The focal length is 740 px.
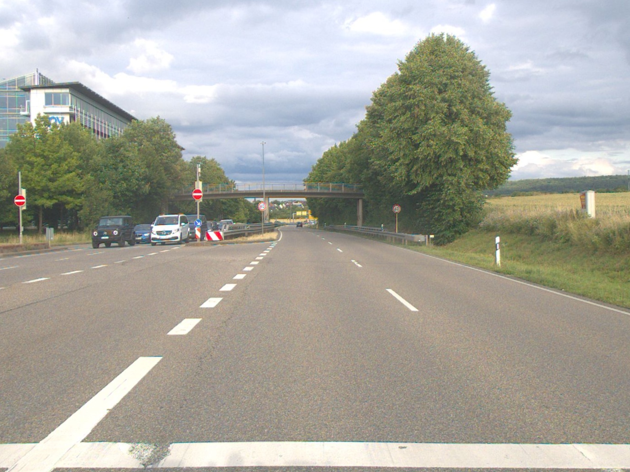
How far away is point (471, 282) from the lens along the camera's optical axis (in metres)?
18.6

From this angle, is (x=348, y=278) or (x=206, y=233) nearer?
(x=348, y=278)

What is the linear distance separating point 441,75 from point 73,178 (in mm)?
45195

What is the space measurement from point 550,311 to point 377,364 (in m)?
5.87

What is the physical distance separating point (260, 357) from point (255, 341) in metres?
1.07

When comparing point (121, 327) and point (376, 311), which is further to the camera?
point (376, 311)

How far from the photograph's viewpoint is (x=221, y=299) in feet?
46.1

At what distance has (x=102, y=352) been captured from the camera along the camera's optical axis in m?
8.55

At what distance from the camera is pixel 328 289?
16.4 metres

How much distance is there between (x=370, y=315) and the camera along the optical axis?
1191 centimetres

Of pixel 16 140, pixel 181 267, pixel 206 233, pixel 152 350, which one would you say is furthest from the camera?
pixel 16 140

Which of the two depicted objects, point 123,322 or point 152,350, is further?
point 123,322

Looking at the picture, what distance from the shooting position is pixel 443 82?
47556 millimetres

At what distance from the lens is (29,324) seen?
10.9 meters

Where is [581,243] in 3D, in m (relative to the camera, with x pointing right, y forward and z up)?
(10.08, 27.94, -0.26)

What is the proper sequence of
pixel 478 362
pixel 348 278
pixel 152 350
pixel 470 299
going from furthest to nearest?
pixel 348 278 → pixel 470 299 → pixel 152 350 → pixel 478 362

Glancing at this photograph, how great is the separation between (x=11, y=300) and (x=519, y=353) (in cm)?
1002

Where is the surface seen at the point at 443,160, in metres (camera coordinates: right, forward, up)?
(8.01, 45.90, 4.49)

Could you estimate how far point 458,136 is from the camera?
45.4 meters

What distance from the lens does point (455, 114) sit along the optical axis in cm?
5022

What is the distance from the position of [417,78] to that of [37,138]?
4613 cm

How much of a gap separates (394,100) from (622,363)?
45035 millimetres

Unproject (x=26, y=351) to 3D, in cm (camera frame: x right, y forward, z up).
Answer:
(-336, 865, -128)
